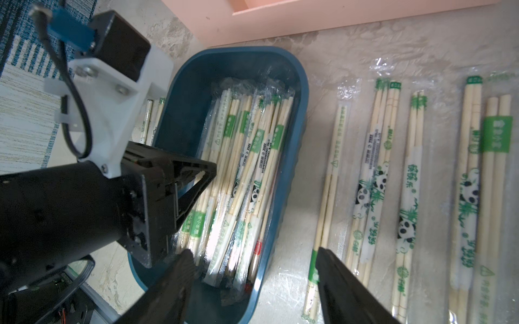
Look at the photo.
How would the gripper need to translate, in its own coordinates, for its tips to touch the dark teal storage box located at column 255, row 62? Report lengths in inches. Answer: Left by 0.1 in, up by 3.5 in, forward by 5.8 in
